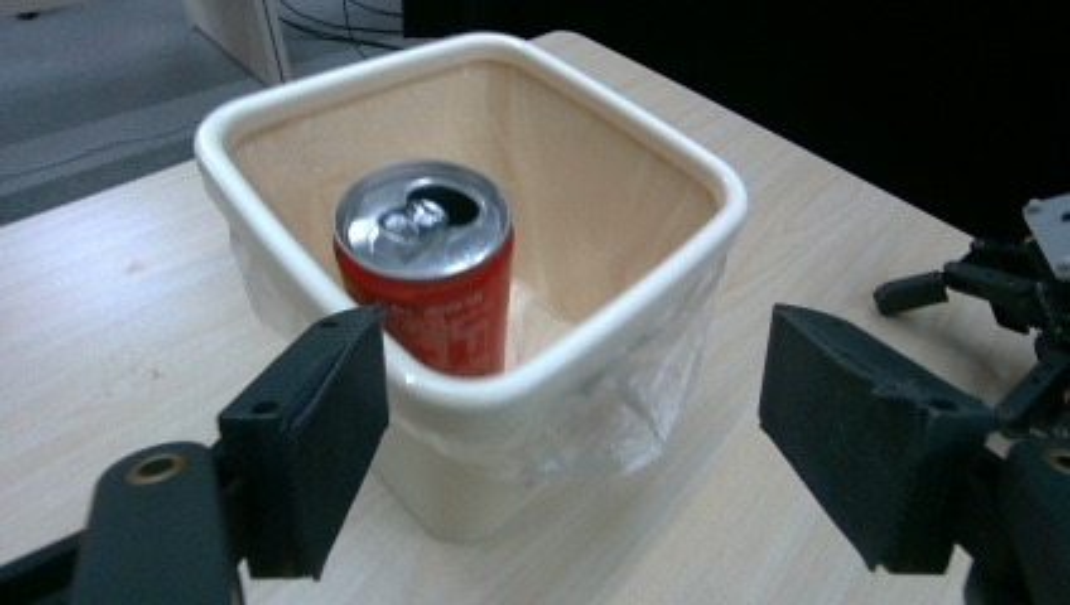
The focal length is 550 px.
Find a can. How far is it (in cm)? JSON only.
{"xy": [422, 215], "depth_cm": 17.2}
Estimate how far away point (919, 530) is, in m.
0.068
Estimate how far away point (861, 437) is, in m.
0.074
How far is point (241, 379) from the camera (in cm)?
29.5
